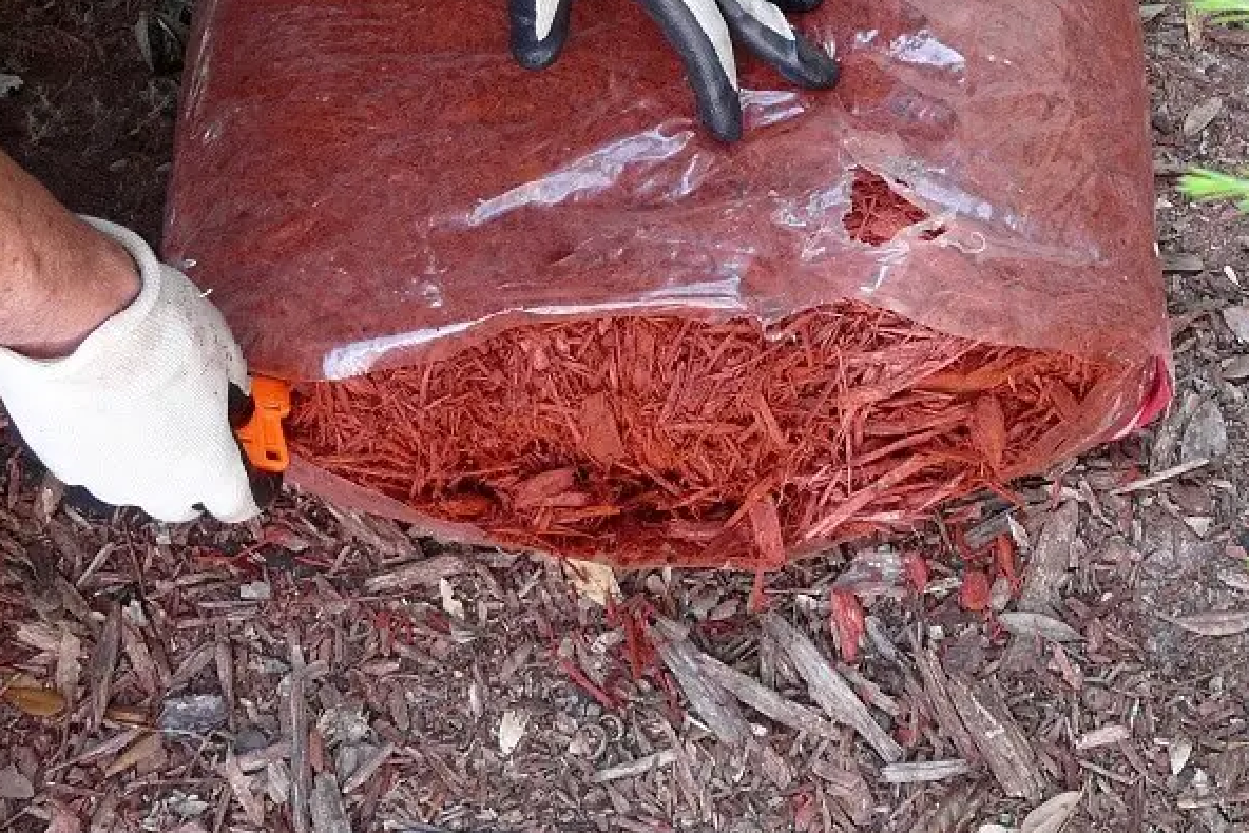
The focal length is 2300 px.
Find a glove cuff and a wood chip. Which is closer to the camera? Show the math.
Glove cuff: pixel (106, 342), depth ≈ 100.0 cm
Wood chip: pixel (296, 737), depth ≈ 117.6 cm
Depths: 100.0 < 117.6
Closer: glove cuff
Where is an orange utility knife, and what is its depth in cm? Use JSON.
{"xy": [262, 435], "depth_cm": 107.2}
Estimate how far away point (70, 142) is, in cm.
127.6
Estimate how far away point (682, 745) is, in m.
1.178
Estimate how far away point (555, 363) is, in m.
1.087
